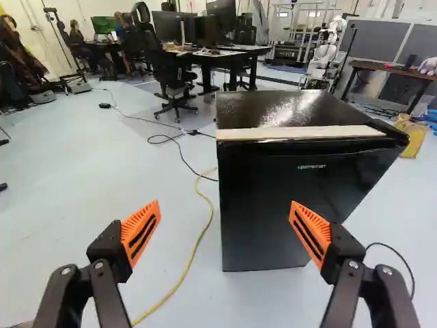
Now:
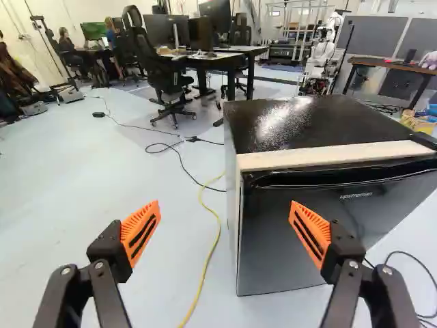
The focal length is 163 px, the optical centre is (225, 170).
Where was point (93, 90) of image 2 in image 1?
[100, 82]
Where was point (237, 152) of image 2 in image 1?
[217, 128]
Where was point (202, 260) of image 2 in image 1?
[193, 239]
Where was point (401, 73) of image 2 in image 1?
[400, 78]
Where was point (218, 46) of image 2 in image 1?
[222, 44]
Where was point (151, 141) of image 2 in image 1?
[153, 133]
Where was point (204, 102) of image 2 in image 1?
[207, 98]
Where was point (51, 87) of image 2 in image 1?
[60, 78]
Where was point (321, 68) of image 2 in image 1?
[323, 70]
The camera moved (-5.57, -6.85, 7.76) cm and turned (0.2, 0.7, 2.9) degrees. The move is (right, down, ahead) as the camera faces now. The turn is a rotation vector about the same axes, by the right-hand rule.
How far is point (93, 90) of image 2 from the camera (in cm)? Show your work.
Match in image 1: (100, 82)
Lens distortion: small
With the camera's turn undone = (100, 82) rotated by (-0.2, -0.7, -2.9) degrees = (93, 88)
Disparity in y = 88 - 90 = -2 px, too small to triangulate
Estimated depth ≈ 403.6 cm
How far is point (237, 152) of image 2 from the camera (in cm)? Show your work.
Match in image 1: (217, 128)
Lens distortion: small
With the camera's turn undone = (217, 128) rotated by (-0.2, -0.7, -2.9) degrees = (213, 129)
Disparity in x = 213 - 237 = -24 px
Pixels from centre = 213 - 225 = -12 px
Depth = (focal length · move right - pixels from centre · move ahead) / disparity = (163 · (-5.57) - (-12) · 7.76) / (-24) = (-907.91 - (-93.12)) / (-24) = -814.79 / (-24) = 33.9 cm
